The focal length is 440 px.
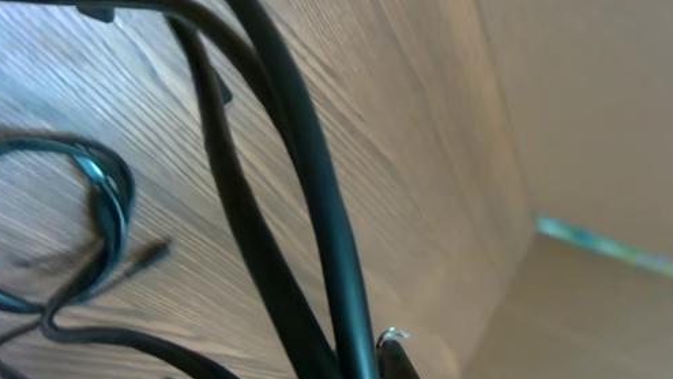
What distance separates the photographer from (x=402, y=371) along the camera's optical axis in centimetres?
7.4

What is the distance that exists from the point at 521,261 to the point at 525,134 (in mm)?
383

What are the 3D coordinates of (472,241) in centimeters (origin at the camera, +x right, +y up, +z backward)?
(25.2, -9.7, -80.0)

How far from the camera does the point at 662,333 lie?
2.680ft

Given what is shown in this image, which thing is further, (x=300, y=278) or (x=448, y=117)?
(x=448, y=117)

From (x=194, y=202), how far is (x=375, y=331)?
0.374 m

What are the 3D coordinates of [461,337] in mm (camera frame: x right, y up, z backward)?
(260, -308, -893)

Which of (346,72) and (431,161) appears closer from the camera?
(346,72)

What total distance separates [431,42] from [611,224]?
595 millimetres

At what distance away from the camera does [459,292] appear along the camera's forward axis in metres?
0.823

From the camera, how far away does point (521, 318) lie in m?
0.967

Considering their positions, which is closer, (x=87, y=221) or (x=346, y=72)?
(x=87, y=221)

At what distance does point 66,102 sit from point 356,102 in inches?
10.80

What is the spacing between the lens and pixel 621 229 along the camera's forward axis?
0.852 metres

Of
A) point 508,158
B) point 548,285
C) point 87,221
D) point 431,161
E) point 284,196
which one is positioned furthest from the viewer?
point 548,285

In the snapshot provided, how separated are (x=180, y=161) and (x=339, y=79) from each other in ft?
0.607

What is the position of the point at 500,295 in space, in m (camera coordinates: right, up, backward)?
(0.383, -0.246, -0.993)

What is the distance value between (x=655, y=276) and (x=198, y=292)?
93.5 centimetres

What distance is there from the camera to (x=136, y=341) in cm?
38.3

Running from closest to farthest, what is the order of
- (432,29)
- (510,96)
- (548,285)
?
(432,29)
(510,96)
(548,285)

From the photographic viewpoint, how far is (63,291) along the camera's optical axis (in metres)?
0.333

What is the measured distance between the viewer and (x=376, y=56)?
49.2 cm

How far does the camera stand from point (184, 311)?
40.9 centimetres
